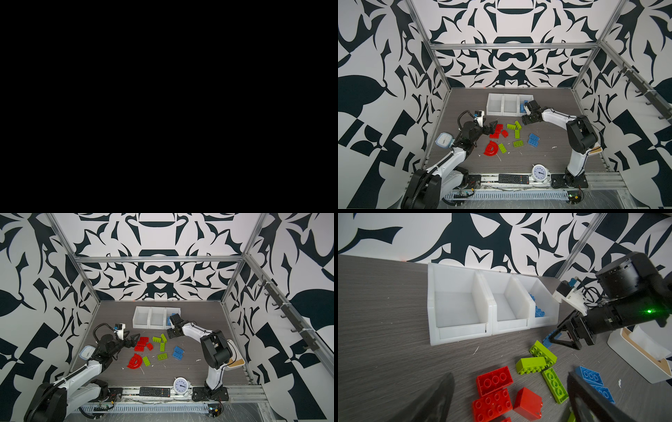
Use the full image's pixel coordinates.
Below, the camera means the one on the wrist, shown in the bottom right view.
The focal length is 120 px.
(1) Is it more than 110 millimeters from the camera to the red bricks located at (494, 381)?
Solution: Yes
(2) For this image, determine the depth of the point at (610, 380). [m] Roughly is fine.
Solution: 0.36 meters
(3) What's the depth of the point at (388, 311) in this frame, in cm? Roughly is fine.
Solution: 25 centimeters
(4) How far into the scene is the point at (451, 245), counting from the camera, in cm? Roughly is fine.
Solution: 44 centimeters
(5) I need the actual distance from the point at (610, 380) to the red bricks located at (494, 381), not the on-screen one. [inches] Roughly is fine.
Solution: 15 inches
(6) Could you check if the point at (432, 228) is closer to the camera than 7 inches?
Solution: No
